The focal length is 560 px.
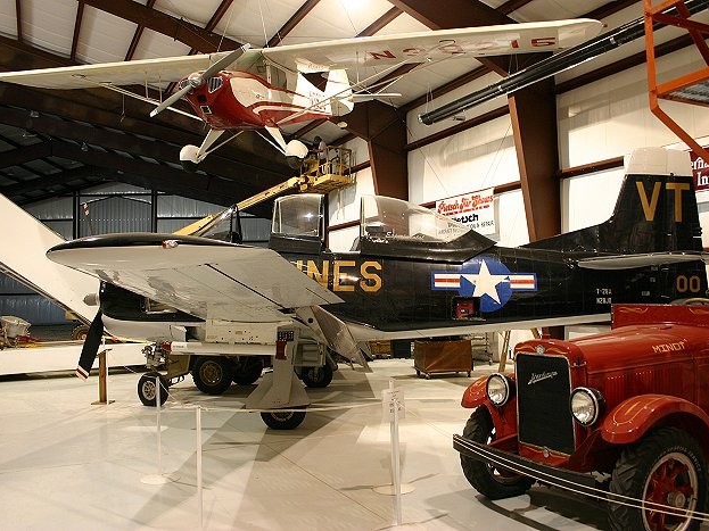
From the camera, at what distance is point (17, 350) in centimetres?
1044

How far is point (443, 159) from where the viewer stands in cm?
1438

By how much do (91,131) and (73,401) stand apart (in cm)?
1489

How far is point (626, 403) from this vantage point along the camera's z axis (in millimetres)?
2971

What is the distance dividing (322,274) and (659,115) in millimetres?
3730

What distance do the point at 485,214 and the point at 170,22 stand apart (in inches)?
321

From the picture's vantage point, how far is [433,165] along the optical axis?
48.6ft

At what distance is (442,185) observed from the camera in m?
14.5

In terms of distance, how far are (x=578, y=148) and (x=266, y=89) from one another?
19.7ft

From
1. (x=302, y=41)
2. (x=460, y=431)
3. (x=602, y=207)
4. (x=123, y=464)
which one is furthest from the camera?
(x=302, y=41)

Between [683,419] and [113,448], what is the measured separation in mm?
4959

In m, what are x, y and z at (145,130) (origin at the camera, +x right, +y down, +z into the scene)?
(-6.83, -4.42, 18.36)

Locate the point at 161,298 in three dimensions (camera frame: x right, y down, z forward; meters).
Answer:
(-1.81, 0.31, 5.27)

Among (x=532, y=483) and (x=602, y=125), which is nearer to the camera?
(x=532, y=483)

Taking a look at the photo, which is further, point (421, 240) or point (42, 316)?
point (42, 316)

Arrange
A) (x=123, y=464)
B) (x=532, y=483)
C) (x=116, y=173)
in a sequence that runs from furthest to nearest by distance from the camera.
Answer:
1. (x=116, y=173)
2. (x=123, y=464)
3. (x=532, y=483)

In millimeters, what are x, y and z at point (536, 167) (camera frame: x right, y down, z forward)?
(3578, -1922, 10975)

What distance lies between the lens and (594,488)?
9.17 feet

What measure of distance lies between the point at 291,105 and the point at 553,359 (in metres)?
8.25

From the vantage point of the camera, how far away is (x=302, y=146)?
1120 centimetres

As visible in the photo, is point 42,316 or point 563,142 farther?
point 42,316

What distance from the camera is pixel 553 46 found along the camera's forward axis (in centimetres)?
776

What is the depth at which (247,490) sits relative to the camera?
13.8 feet
